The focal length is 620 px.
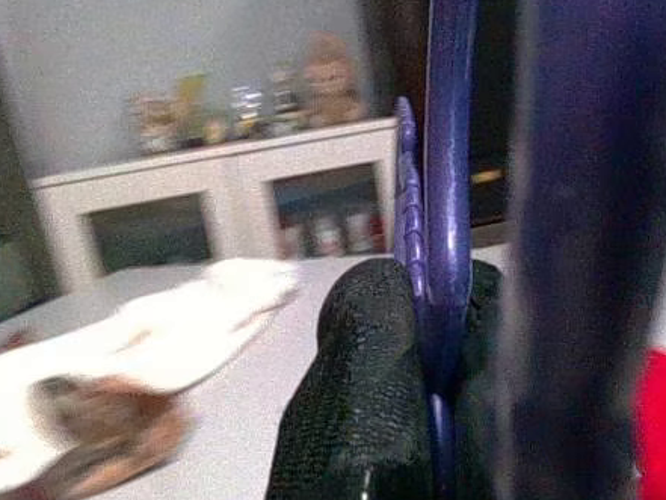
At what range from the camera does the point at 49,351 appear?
0.67 meters

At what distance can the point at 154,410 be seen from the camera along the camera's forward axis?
0.48 meters

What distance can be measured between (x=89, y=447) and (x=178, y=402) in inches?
2.81

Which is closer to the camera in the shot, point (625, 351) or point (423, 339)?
point (625, 351)

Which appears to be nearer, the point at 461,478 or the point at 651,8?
the point at 651,8

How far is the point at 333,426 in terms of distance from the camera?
6.0 cm

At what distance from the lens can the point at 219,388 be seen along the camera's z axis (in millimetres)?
560

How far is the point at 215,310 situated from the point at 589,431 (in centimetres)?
70.6

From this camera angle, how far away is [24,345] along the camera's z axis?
705 mm

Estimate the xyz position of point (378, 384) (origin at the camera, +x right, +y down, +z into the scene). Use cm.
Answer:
(0.4, 1.4, 6.2)

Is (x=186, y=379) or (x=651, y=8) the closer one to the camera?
(x=651, y=8)

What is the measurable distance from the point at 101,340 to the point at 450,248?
2.229 feet

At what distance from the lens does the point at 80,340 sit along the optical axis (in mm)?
698

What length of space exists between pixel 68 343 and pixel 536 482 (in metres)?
0.71

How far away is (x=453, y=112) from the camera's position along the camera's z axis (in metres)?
0.08

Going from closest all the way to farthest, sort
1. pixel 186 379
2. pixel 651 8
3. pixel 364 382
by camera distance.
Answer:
pixel 651 8
pixel 364 382
pixel 186 379

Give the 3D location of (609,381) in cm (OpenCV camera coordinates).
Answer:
(2.5, 1.2, 5.3)

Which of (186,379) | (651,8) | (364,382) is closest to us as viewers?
(651,8)

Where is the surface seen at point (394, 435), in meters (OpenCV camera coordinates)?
(0.006, 0.018, 0.060)

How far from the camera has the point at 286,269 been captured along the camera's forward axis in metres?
0.83

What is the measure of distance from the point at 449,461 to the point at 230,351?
59.1 cm

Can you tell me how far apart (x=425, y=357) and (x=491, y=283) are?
1.2cm

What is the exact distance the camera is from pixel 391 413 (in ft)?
0.20
